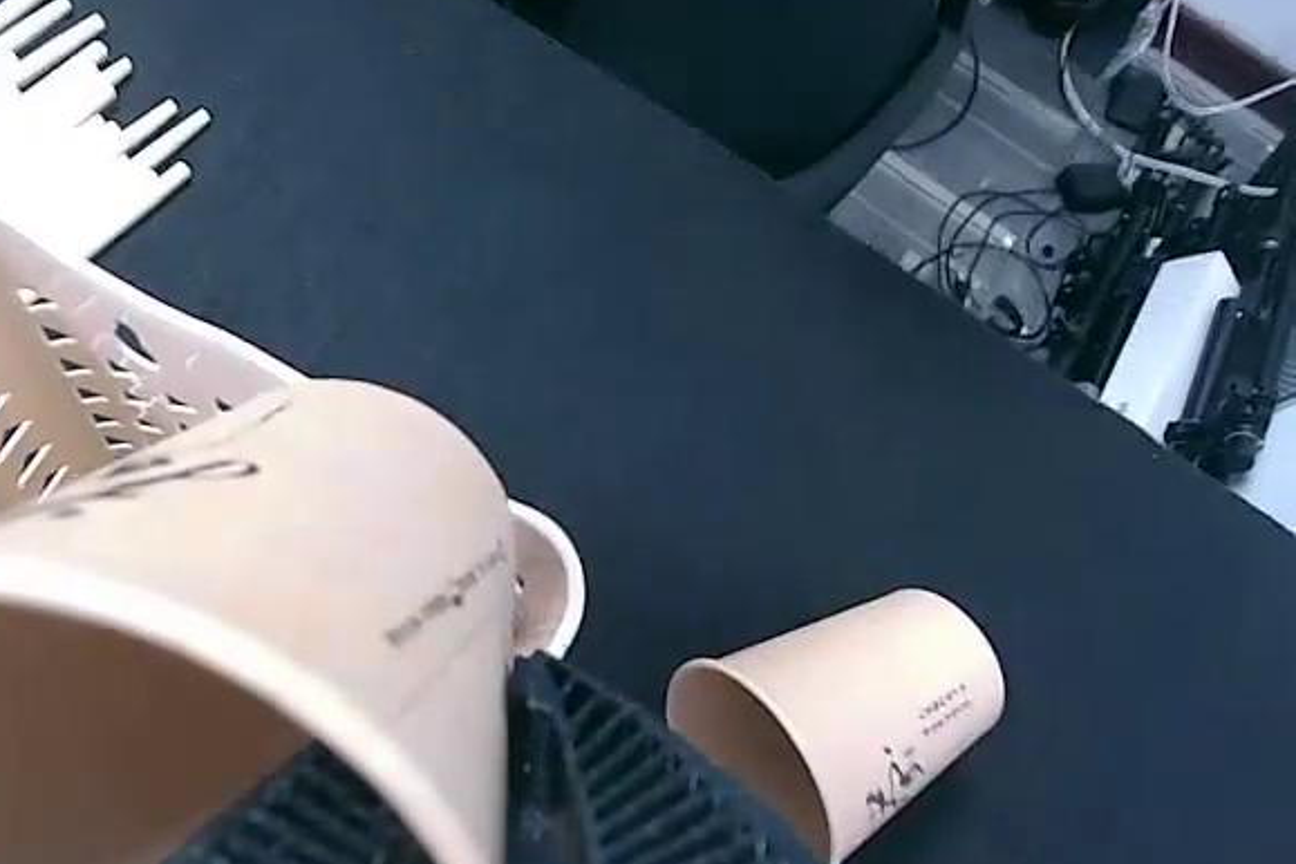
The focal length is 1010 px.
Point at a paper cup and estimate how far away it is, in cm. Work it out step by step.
Pixel: (836, 717)
Edge pixels: (786, 634), (924, 787)
Apparent size = √((924 − 786)² + (787 − 634)²) = 206 px
Real size ≈ 5.9 cm
Distance = focal length × real size / apparent size = 1010 × 5.9 / 206 = 28.9 cm
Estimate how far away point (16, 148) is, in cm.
35.9
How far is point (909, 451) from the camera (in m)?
0.389
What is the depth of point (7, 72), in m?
0.367
